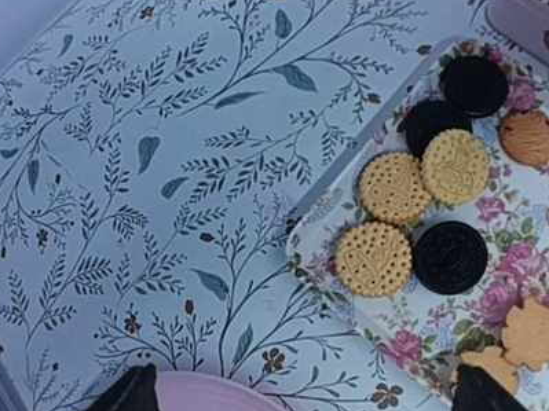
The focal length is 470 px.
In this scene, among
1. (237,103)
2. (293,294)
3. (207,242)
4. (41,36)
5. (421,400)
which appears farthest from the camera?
(41,36)

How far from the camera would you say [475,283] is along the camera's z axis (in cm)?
26.4

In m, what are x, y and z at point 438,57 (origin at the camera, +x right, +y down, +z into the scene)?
(0.115, -0.103, 0.304)

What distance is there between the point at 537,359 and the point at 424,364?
0.07 meters

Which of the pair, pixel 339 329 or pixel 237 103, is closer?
pixel 339 329

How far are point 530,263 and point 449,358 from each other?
7.9 cm

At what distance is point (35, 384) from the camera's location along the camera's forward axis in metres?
0.33

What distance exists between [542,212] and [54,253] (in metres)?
0.36

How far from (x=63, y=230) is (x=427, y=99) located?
298 millimetres

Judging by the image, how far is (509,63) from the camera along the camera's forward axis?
11.52 inches

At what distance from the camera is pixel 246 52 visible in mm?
360

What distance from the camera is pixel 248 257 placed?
0.32 meters

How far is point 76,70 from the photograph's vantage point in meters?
0.40

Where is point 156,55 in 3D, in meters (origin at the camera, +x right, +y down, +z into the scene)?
(-0.103, -0.127, 0.382)

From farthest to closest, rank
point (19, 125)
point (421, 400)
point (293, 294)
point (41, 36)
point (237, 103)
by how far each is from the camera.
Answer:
1. point (41, 36)
2. point (19, 125)
3. point (237, 103)
4. point (293, 294)
5. point (421, 400)

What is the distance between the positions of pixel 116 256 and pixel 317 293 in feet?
0.51

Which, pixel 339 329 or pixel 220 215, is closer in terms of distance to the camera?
pixel 339 329

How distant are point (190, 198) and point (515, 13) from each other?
27.1cm

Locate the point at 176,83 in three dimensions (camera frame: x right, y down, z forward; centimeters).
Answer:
(-8.0, -9.9, 36.9)

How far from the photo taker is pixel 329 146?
324 millimetres

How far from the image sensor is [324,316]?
0.971 ft

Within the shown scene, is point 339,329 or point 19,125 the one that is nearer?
point 339,329

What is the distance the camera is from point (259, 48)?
359 mm
